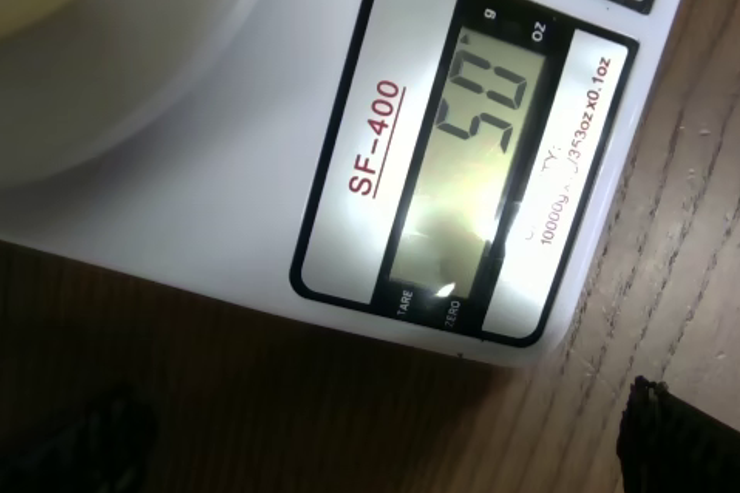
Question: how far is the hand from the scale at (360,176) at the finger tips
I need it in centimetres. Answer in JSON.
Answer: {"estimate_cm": 4.6}

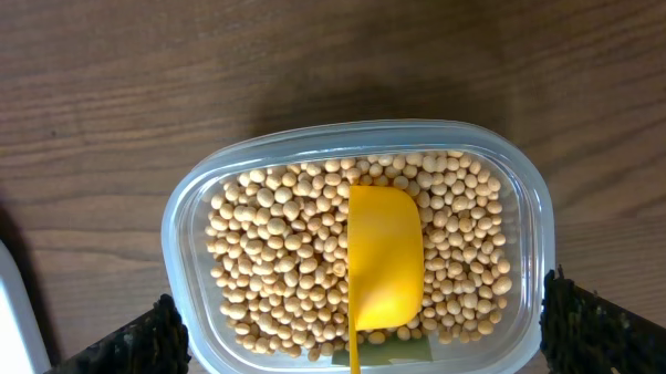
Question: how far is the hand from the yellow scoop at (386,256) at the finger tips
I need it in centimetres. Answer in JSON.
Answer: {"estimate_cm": 5.6}

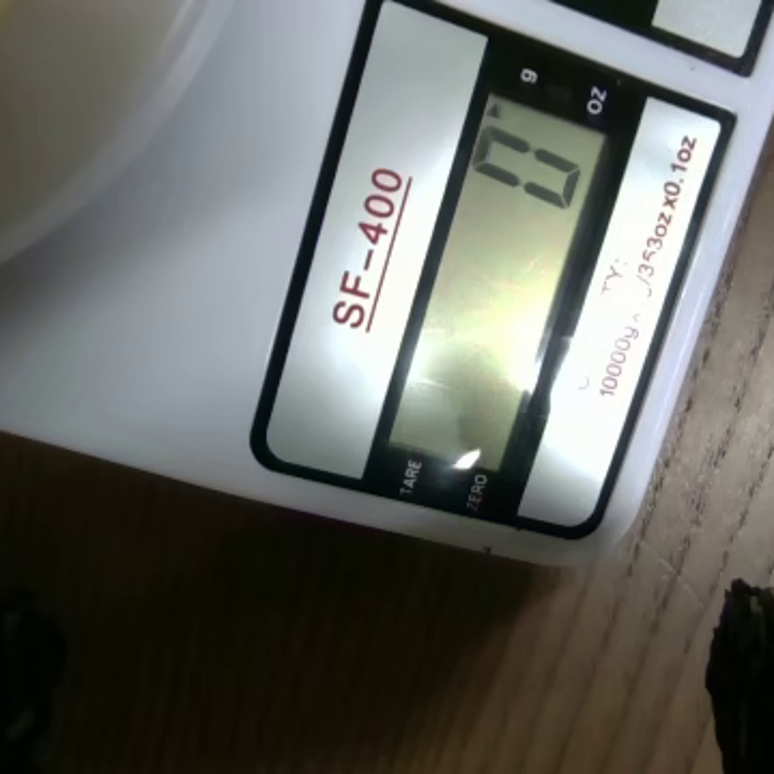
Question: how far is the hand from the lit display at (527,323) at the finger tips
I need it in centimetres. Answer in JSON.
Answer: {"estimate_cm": 4.9}

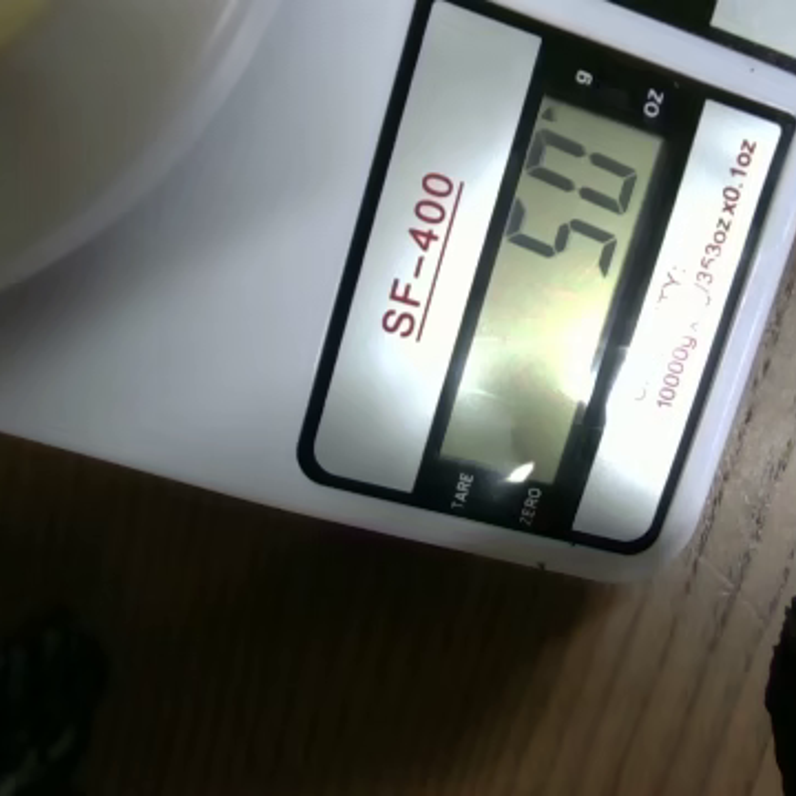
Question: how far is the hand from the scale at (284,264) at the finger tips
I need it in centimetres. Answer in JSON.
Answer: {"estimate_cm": 5.6}

